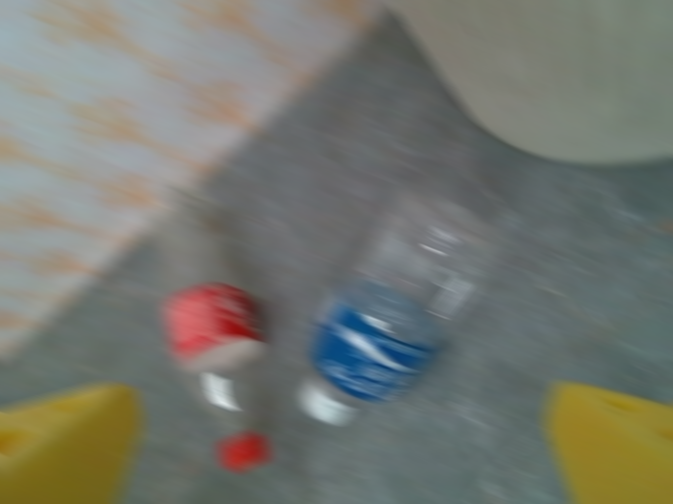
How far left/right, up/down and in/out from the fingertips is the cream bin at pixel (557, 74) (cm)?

8.1 centimeters to the right, then 6.5 centimeters up, then 9.8 centimeters forward

